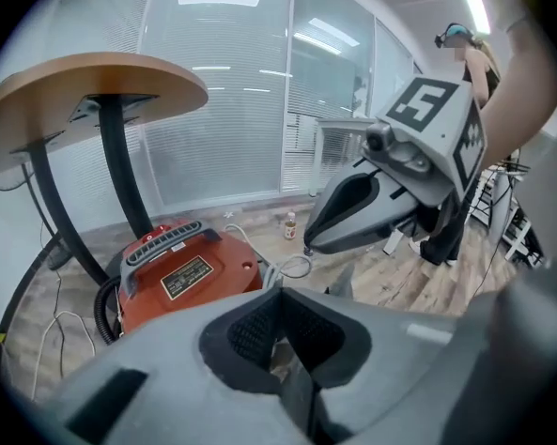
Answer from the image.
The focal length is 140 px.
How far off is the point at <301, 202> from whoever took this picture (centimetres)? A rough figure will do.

about 131 cm

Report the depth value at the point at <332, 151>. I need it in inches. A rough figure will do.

about 51 in

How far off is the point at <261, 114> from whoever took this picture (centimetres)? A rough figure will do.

about 90 cm

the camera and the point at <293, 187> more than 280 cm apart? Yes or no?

no

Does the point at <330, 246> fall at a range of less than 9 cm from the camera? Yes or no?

no

